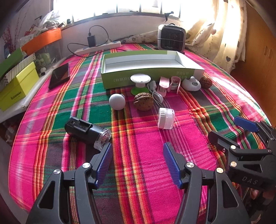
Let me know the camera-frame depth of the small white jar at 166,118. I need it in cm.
about 12.3 centimeters

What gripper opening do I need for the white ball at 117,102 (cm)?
about 2.5 centimeters

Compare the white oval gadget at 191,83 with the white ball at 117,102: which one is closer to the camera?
the white ball

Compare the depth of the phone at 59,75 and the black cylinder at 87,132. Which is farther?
the phone

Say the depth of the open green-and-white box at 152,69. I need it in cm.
about 18.4 centimeters

